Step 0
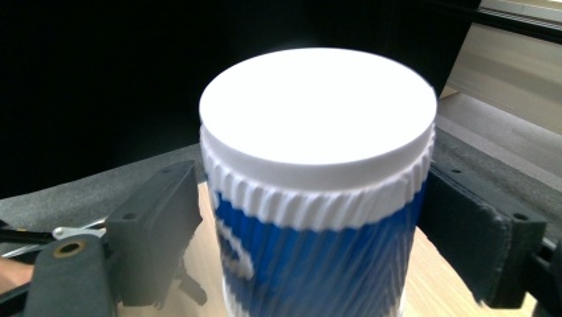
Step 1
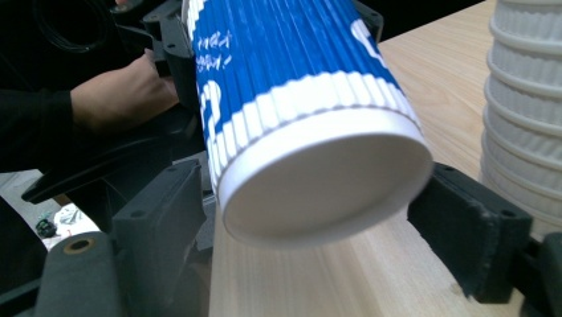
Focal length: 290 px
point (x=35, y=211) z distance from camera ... 1.40 m
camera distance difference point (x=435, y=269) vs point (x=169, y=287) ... 0.09 m
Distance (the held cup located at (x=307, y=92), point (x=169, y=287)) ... 0.06 m
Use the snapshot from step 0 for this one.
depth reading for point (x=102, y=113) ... 0.84 m
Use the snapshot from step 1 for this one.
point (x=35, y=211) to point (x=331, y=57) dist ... 1.83 m
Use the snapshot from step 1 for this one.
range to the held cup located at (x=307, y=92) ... 0.07 m
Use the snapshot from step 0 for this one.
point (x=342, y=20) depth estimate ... 0.92 m
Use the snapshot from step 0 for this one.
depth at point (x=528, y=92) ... 1.30 m
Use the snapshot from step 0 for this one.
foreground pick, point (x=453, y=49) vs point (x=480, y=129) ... point (x=453, y=49)
